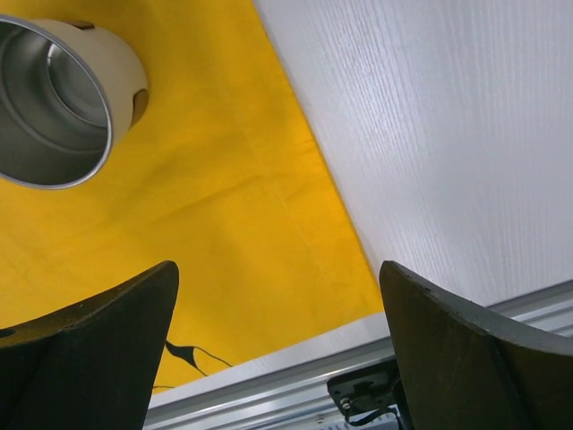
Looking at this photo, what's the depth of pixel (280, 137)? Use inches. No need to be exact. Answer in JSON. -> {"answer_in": 10}
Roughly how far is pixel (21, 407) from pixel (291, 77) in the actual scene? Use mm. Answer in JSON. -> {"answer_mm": 220}
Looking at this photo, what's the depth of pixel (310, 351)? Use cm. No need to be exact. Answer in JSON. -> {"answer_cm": 38}
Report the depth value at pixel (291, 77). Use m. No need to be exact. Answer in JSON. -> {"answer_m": 0.23}
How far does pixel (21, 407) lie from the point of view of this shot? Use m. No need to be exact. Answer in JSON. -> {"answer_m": 0.06}
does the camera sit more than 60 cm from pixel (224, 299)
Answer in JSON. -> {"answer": false}
